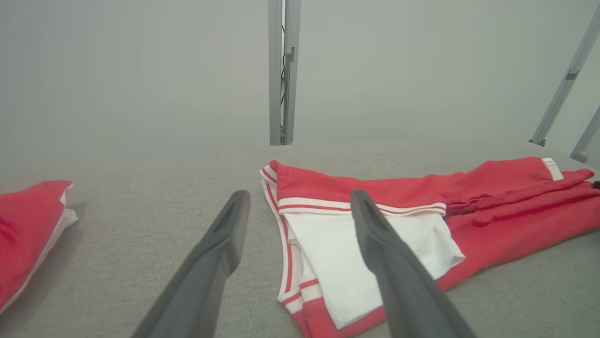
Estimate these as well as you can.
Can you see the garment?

yes

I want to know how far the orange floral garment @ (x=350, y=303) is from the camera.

not in frame

